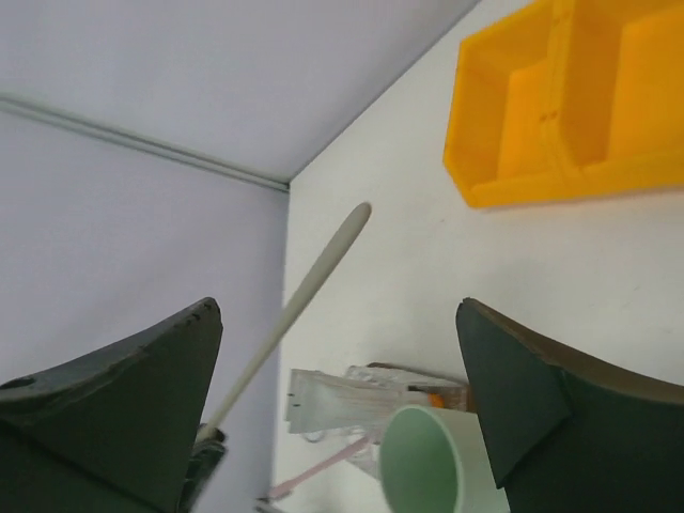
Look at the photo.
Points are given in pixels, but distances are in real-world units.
The spot at pixel (x=202, y=233) and the spot at pixel (x=420, y=377): distance? roughly 26.2 inches
What is the true 3D distance from the spot at pixel (x=261, y=204) to the spot at pixel (x=437, y=200)? roughly 23.6 inches
Less than 30 inches from the camera: is that where the spot at pixel (x=550, y=295) is? (yes/no) yes
From the camera, how far is the spot at pixel (x=202, y=233)? roughly 37.2 inches
Distance of the spot at pixel (x=261, y=204) from the lens? roughly 41.3 inches
What's the camera's distance to the spot at pixel (x=437, y=200)? roughly 21.8 inches
Tell me if the spot at pixel (x=420, y=377) is nearer to the camera than 30 inches. (yes/no) yes
Depth reading at the spot at pixel (x=27, y=412)? roughly 2.3 inches
